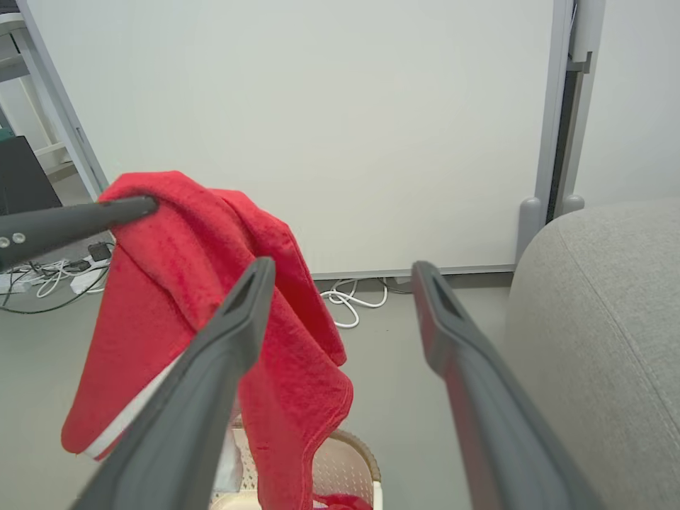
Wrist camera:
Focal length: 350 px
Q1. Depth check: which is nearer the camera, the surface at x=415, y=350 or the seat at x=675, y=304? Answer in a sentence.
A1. Of the two, the surface at x=415, y=350 and the seat at x=675, y=304, the one nearest the camera is the seat at x=675, y=304.

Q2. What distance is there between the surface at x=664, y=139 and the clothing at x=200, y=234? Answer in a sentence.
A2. Measured point to point, the surface at x=664, y=139 and the clothing at x=200, y=234 are 78.8cm apart.

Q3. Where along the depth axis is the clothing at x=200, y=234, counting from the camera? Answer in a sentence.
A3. Relative to the camera, the clothing at x=200, y=234 sits at a depth of 18.9cm.

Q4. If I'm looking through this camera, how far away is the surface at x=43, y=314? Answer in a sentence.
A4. Seen from the camera, the surface at x=43, y=314 lies at a depth of 105.0cm.

